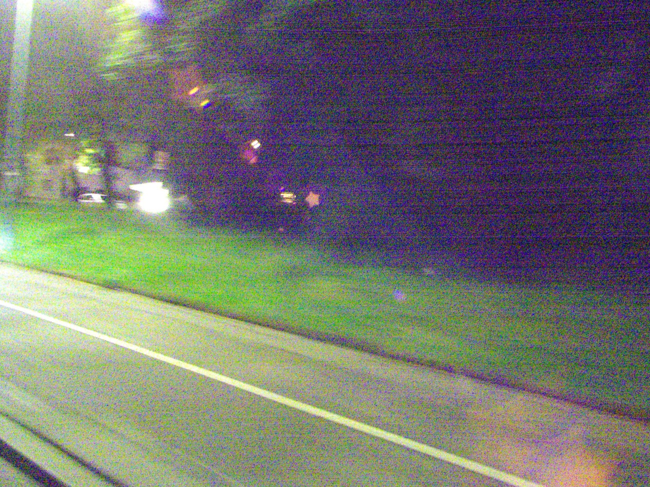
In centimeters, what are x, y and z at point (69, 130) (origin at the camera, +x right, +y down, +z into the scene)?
(-1049, -448, 1694)

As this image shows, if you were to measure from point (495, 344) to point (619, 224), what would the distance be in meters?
10.6

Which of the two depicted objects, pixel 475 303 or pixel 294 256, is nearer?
pixel 475 303

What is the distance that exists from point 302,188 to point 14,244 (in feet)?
37.4

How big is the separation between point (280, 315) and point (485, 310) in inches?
119

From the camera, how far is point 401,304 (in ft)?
20.0

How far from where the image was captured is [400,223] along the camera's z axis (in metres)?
13.6

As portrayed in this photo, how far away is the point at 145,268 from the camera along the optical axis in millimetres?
8239

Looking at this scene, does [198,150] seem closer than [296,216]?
Yes

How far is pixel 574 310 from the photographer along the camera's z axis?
5688 millimetres

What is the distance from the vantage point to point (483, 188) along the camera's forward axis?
8556 mm

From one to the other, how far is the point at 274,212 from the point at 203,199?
4317 mm

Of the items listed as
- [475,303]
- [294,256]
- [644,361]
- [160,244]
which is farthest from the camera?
[160,244]

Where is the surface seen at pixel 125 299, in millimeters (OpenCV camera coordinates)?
(-3400, 927, 6949)

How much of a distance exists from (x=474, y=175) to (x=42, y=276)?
9448 mm

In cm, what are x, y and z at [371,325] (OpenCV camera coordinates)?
(64, 109, 549)

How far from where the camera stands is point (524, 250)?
1378 cm

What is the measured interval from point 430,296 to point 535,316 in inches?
59.0

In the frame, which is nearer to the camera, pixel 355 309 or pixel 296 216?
pixel 355 309

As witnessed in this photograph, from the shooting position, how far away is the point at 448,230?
13304mm

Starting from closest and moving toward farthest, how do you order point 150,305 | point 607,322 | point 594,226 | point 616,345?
1. point 616,345
2. point 607,322
3. point 150,305
4. point 594,226

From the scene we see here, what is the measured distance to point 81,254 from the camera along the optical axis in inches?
372

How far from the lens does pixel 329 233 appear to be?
1274 cm
